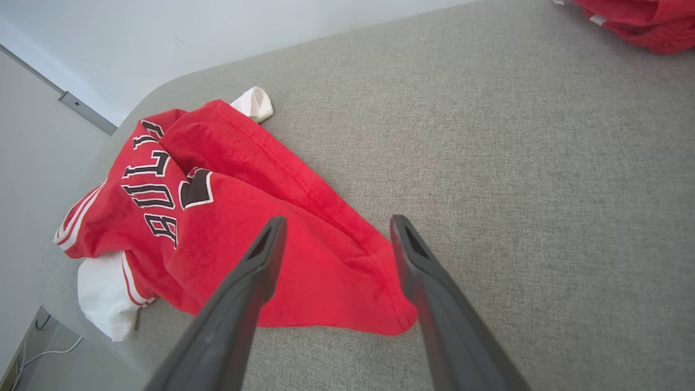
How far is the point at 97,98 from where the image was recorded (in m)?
0.907

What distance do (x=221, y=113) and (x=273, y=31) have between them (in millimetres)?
381

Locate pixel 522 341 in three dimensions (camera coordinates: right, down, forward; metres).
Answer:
(0.091, 0.077, 0.134)

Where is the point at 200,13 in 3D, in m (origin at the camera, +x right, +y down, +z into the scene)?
(-0.312, -0.381, 0.551)

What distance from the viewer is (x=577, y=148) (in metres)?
0.167

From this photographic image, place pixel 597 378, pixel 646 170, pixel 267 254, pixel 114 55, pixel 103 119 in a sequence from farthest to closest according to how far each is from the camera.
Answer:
pixel 103 119 > pixel 114 55 > pixel 646 170 > pixel 597 378 > pixel 267 254

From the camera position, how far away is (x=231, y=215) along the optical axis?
0.202 meters

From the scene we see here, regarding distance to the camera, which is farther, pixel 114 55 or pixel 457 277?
pixel 114 55

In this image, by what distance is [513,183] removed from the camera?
0.170 meters

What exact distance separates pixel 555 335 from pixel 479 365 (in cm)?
11.5

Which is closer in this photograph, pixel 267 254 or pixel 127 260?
pixel 267 254

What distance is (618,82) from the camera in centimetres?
17.9

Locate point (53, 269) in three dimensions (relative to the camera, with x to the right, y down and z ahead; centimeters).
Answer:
(-43.0, 11.1, 36.7)

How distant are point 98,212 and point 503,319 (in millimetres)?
357

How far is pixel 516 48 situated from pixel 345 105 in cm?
16.0

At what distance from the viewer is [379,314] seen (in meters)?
0.161

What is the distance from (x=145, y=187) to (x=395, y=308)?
23.8 cm

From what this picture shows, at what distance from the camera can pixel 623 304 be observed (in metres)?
0.125

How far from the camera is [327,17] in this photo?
0.496m

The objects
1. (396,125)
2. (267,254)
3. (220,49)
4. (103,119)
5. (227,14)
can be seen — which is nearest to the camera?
(267,254)

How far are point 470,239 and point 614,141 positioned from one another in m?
0.110

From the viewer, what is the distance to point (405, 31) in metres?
0.309

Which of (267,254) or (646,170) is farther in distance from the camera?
(646,170)
